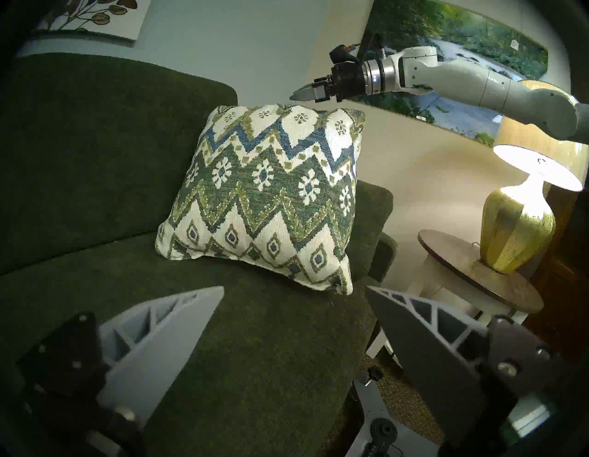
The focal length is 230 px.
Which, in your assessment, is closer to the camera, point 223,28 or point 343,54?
point 343,54

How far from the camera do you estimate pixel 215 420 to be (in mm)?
225

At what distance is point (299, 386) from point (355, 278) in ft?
1.038

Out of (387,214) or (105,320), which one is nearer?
(105,320)

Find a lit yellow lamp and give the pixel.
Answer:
[516, 236]

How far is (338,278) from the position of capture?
0.410 metres

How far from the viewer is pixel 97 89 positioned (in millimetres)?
374

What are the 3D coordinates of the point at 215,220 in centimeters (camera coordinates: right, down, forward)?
(-14.7, -1.7, 41.6)

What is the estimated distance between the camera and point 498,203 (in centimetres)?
74.7

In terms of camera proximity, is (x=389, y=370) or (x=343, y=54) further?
(x=389, y=370)

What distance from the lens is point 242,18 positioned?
0.920 meters

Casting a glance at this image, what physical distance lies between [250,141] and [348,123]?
19.5 cm

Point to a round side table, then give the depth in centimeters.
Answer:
[462,255], 85.2 centimeters

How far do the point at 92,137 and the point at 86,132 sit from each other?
0.054 feet

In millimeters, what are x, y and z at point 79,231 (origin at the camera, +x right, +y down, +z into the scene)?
(-449, 4, 394)

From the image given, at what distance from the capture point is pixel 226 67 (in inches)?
39.57

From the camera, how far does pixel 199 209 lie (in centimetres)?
42.4

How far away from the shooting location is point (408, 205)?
1.405 meters

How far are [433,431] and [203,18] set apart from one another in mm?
2037

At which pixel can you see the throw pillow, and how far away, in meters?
[271,197], 0.397 meters
